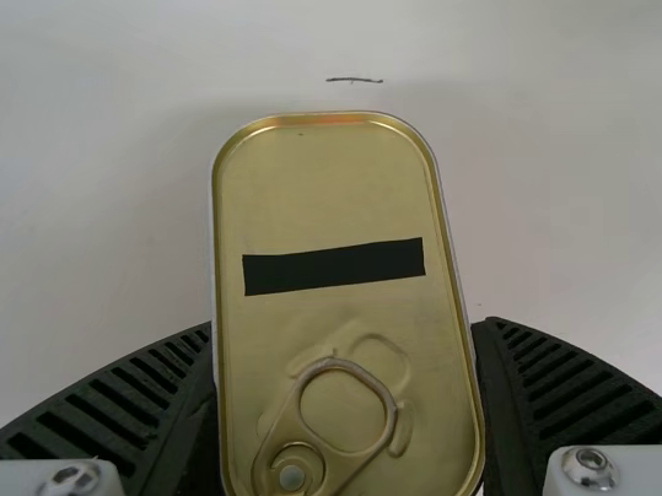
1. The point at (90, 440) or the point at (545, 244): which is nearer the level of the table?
the point at (545, 244)
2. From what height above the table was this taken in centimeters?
18.4 centimeters
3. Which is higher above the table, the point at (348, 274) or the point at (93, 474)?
the point at (93, 474)
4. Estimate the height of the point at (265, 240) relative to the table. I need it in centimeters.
7.5 centimeters
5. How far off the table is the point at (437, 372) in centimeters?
7.8 centimeters
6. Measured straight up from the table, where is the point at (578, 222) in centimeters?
0.0 centimeters
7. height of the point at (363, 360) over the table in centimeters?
7.8 centimeters
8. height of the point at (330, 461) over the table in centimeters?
8.0 centimeters
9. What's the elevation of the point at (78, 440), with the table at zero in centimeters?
9.4 centimeters
